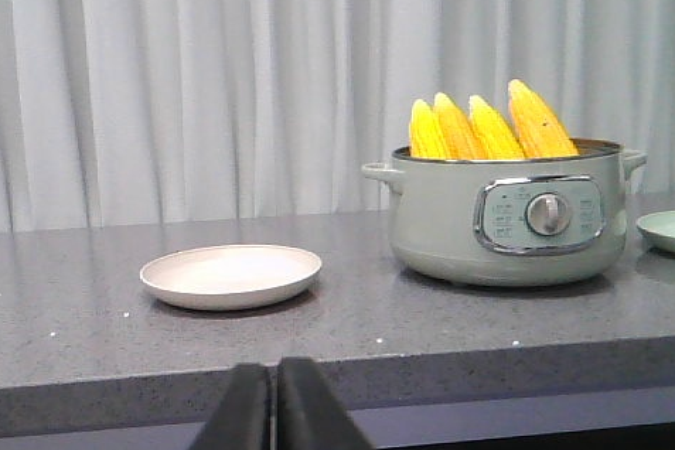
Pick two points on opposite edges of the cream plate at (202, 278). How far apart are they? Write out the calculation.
True size ≈ 18.8 cm
Opposite edges: (140, 278), (317, 278)
Size in the image = 317 - 140 = 177 px
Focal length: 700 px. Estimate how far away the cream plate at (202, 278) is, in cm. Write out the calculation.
Distance from the camera = focal length · true size / size in the image = 700 · 18.8 / 177 = 74.4 cm
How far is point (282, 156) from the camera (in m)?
1.153
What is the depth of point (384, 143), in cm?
116.0
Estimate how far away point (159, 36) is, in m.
1.112
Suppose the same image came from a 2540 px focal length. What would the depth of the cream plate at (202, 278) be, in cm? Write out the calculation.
Distance from the camera = focal length · true size / size in the image = 2540 · 18.8 / 177 = 269.8 cm
